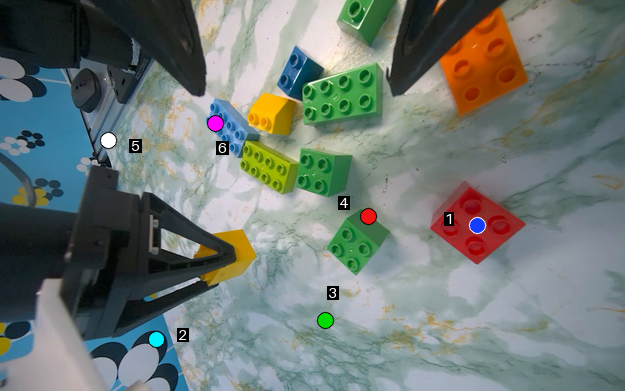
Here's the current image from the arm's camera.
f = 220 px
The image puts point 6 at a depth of 0.259 m.
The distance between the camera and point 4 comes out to 0.196 m.
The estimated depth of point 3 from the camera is 0.247 m.
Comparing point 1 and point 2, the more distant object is point 2.
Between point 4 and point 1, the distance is 0.081 m.
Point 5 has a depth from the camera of 0.476 m.
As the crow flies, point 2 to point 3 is 0.499 m.
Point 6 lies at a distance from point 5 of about 0.387 m.
